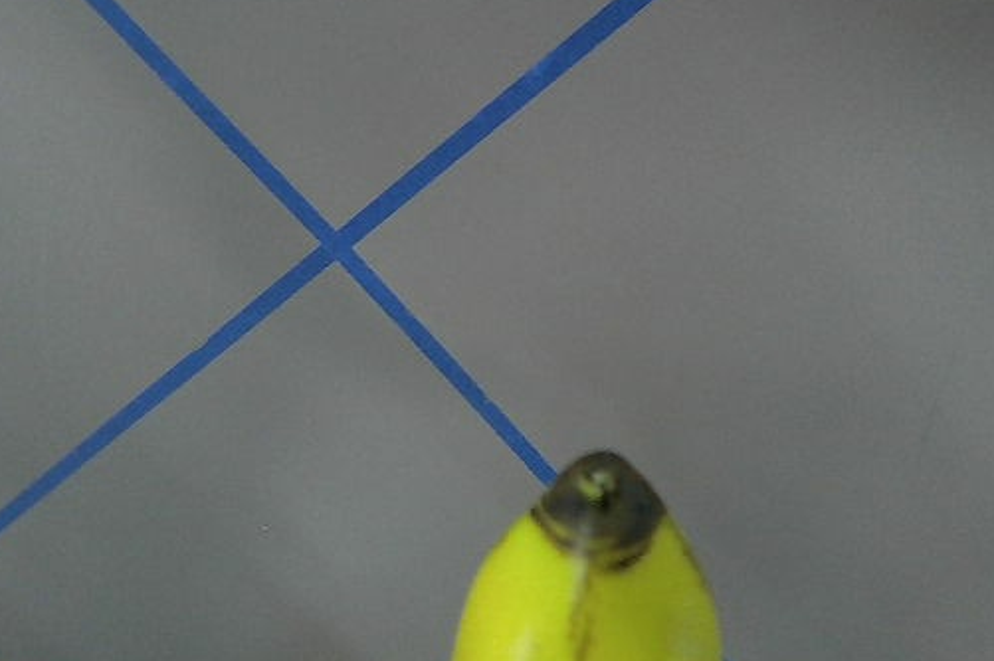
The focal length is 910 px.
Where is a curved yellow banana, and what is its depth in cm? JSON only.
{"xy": [587, 646], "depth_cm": 14.1}
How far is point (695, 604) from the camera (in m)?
0.149
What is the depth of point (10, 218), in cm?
44.3
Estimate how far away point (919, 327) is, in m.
0.389
